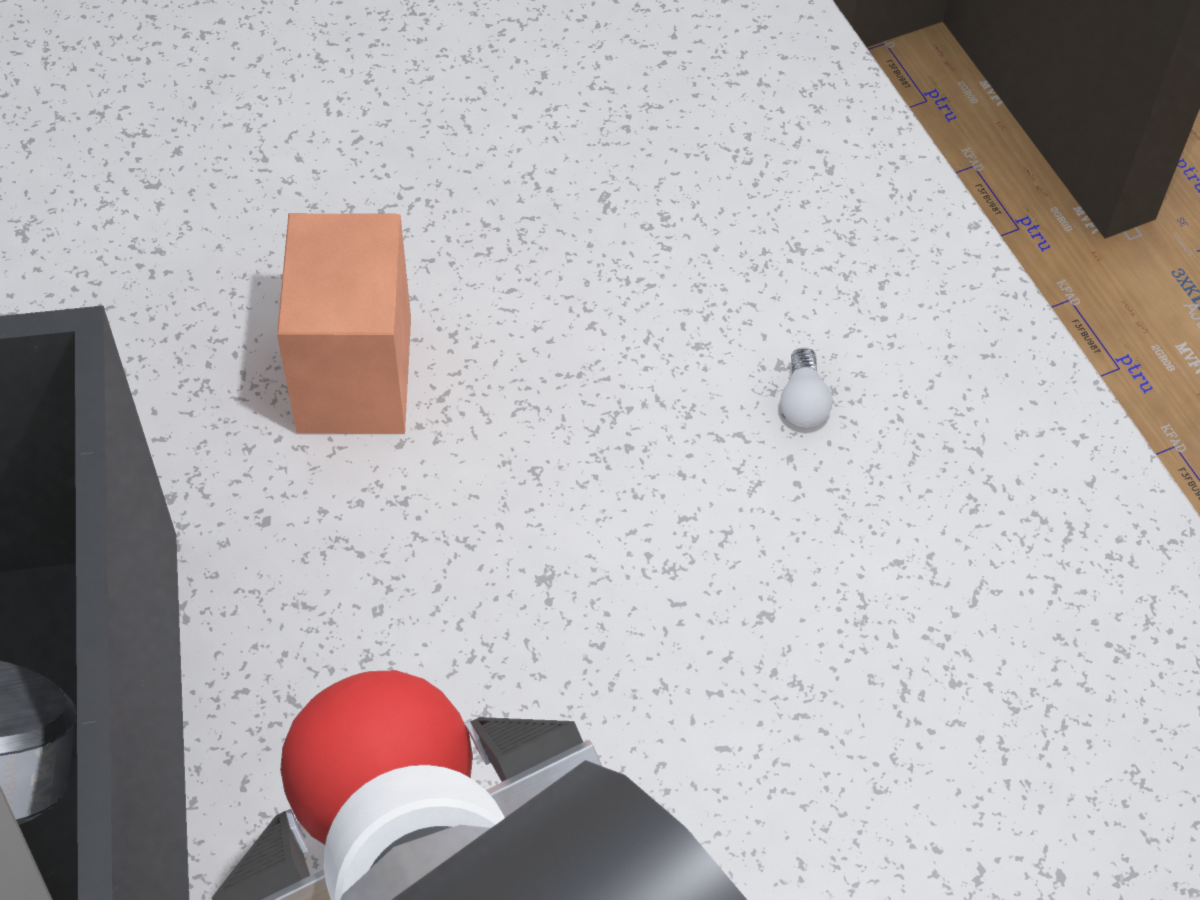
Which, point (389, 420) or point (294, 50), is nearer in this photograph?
point (389, 420)

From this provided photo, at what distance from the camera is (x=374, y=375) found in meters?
0.881

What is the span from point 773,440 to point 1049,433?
0.127m

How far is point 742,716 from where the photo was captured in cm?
85.0

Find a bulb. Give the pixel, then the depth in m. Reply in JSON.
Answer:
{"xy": [805, 391], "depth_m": 0.911}

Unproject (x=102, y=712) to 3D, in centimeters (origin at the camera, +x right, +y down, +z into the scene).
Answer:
(-16.3, 8.6, 66.0)

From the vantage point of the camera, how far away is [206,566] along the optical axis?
884mm

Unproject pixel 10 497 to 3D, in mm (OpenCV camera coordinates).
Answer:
(-242, 19, 829)

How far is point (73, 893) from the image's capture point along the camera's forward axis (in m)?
0.800

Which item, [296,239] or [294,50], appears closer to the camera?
[296,239]

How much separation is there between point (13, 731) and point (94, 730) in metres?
0.049

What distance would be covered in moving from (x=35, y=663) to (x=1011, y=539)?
0.427 metres

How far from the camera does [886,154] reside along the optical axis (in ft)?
3.336

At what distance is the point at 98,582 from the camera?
2.251 ft

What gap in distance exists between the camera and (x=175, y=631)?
852 millimetres

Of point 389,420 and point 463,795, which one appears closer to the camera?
point 463,795

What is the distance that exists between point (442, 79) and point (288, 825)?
474 millimetres

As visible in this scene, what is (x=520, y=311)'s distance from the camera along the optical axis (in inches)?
37.81
